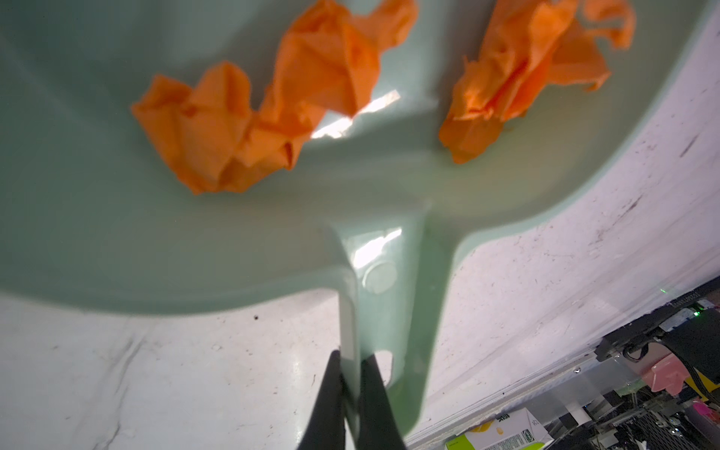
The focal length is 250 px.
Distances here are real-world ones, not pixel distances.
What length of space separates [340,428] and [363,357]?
0.083 ft

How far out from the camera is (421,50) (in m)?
0.062

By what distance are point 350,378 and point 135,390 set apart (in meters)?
0.107

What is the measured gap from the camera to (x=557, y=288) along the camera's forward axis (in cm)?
18.0

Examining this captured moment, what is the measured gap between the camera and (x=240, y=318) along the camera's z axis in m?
0.105

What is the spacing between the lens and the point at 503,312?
17.7 cm

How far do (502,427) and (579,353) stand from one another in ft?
0.520

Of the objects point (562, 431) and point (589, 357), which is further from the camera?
point (562, 431)

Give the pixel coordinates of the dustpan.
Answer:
(117, 218)

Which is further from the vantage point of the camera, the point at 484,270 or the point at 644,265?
the point at 644,265

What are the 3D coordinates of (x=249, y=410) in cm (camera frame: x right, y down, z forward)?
(-6.3, 10.6, 15.2)

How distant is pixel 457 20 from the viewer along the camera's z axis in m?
0.060

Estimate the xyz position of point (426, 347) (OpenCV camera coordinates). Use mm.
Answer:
(23, 37, 80)

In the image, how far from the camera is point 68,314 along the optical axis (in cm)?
8.1

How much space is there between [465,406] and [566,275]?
0.686ft

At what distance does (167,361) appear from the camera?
0.352ft

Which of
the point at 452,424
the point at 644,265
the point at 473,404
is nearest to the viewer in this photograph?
the point at 644,265

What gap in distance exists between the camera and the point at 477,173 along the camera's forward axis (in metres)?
0.074
